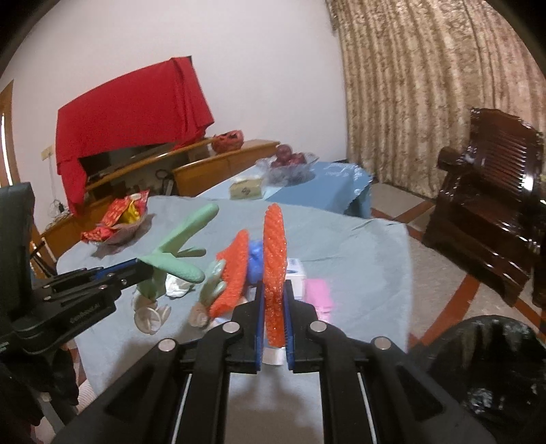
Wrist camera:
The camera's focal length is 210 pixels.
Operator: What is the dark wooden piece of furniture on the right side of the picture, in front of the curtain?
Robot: It is a chair with armrests and a tall slatted back.
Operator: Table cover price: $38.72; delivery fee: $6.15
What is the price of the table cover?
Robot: $38.72
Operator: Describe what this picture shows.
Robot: A room with a light-coloured table holding an assortment of colourful items, with a red cloth draped over furniture at the back left, a curtain at the back right, and black equipment in the foreground.
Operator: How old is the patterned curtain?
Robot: The photo doesn't show how old the curtain is, so I can't tell.
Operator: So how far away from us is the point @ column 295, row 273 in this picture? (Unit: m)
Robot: 0.26 metres.
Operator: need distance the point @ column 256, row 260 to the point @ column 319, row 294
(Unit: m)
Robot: 0.12 metres.
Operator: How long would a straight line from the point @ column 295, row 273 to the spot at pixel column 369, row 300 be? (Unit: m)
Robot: 0.15 metres.
